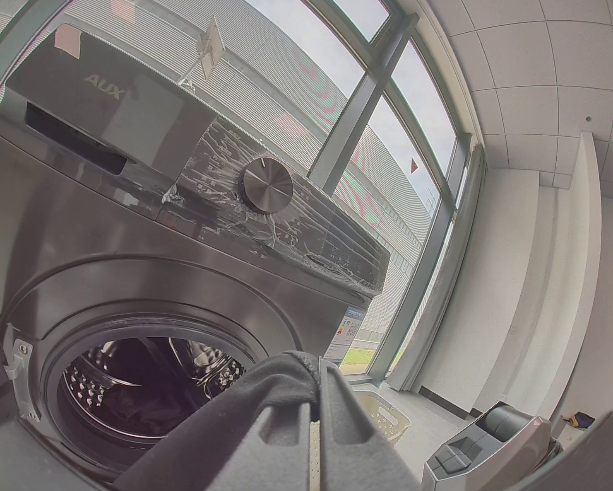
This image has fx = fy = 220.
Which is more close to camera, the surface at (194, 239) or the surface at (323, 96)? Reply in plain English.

The surface at (194, 239), I think.

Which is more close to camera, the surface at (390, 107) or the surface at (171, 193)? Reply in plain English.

The surface at (171, 193), I think.

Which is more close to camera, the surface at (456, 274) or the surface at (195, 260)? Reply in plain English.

The surface at (195, 260), I think.

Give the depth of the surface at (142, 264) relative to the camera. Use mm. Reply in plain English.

I'd say 173 millimetres.

